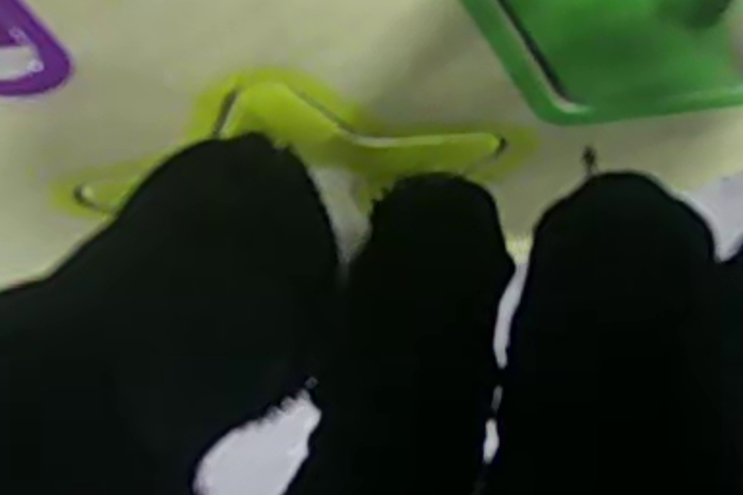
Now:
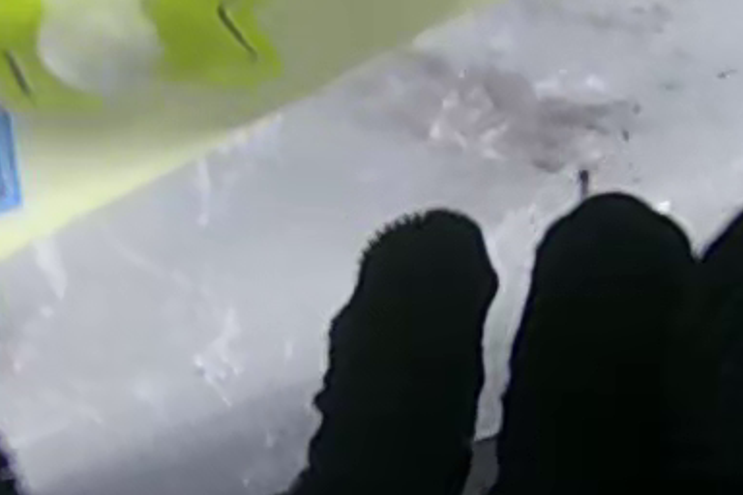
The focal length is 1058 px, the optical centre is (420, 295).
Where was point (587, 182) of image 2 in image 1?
out of view
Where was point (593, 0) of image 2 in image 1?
out of view
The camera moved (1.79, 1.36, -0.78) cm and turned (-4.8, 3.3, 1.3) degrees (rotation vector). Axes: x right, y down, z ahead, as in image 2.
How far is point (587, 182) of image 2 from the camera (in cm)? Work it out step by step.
In image 1: out of view, so can't triangulate
Depth by eye: about 21.9 cm
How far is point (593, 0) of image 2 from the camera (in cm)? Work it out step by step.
In image 1: out of view, so can't triangulate
Depth by eye: about 15.3 cm
